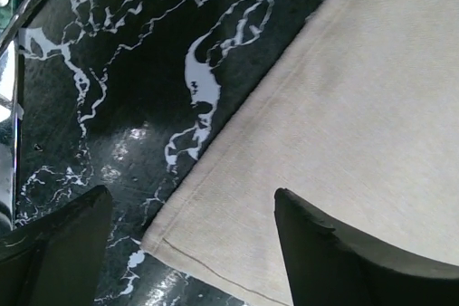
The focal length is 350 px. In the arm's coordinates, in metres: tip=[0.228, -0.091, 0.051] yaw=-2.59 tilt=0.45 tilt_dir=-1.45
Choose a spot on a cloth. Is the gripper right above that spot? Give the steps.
Cloth: pixel (366, 120)
Where the gripper would land: (180, 152)
Offset right in the picture ~ 0.106 m
Offset up in the picture ~ 0.011 m
Picture right, in the arm's axes = (cos(yaw), sin(yaw)) = (cos(-2.59), sin(-2.59)) = (-0.852, -0.524)
Picture up, in the arm's axes = (-sin(yaw), cos(yaw)) = (0.524, -0.852)
Move = offset right * picture right + offset up * picture up = 0.106 * (-0.852, -0.524) + 0.011 * (0.524, -0.852) = (-0.085, -0.065) m
Goal = tip + move = (0.228, -0.091) + (-0.085, -0.065) = (0.143, -0.156) m
Distance to move = sqrt((-0.085)**2 + (-0.065)**2) = 0.107 m
Lined up (within 0.02 m)? 0.107 >= 0.02, so no
